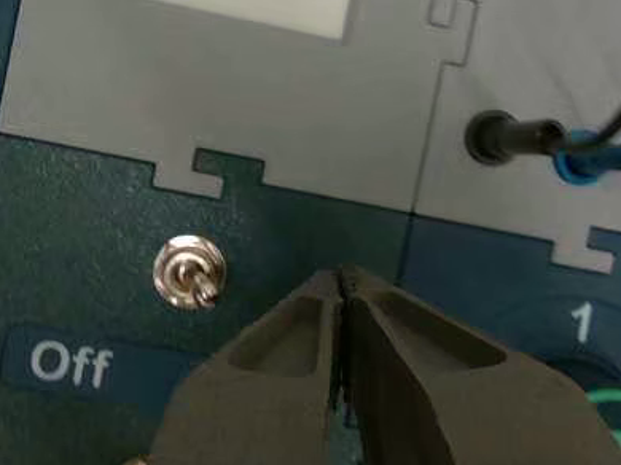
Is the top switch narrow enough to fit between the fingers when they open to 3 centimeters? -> Yep.
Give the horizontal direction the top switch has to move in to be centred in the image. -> right
